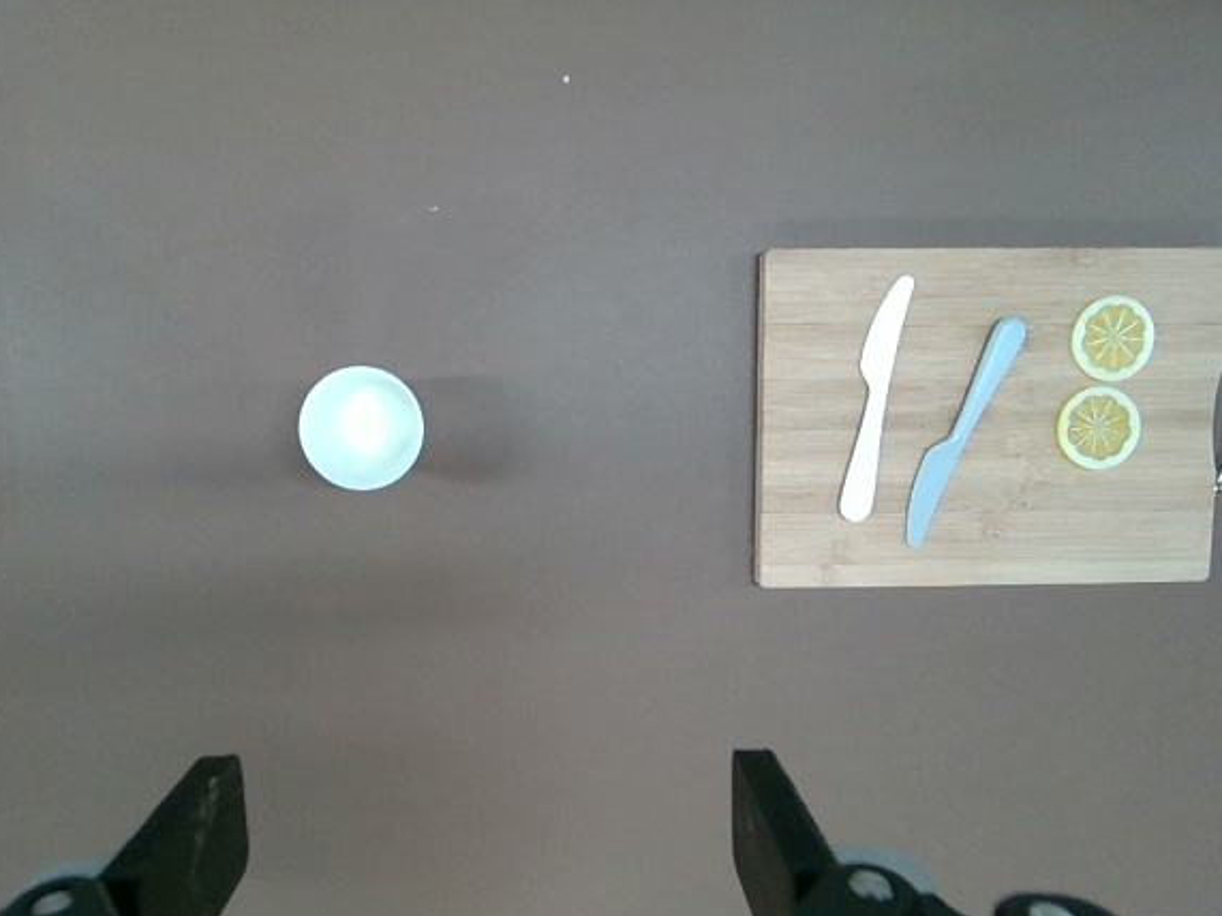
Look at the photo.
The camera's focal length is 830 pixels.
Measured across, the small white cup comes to 0.08 m.
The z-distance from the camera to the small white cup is 0.51 m.
